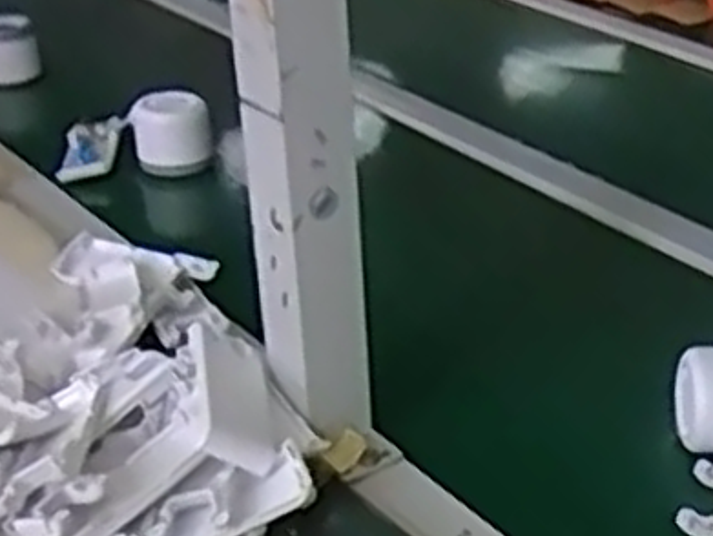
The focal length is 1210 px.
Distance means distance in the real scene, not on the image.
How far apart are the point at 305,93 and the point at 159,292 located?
9.40 inches

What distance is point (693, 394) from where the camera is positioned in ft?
2.08

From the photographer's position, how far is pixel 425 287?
43.08 inches

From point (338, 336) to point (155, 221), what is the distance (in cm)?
45.3

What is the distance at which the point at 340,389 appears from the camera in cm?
64.7

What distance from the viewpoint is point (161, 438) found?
0.60 metres

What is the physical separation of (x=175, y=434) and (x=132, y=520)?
0.05 m

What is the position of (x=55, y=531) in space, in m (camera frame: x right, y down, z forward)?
(-0.128, 0.114, 0.541)

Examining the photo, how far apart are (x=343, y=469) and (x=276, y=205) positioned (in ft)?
0.47

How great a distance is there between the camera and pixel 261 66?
1.888 feet

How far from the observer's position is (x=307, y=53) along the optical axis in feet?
1.90

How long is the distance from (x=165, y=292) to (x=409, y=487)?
23.2 centimetres

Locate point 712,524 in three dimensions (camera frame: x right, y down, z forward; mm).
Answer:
(175, 127, 577)

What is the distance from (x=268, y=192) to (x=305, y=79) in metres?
0.06

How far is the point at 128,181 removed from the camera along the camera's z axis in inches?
40.80

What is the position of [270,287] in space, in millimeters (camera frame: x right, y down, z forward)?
(-42, 10, 624)

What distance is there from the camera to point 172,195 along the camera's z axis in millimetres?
1043

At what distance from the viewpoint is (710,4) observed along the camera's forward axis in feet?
4.46
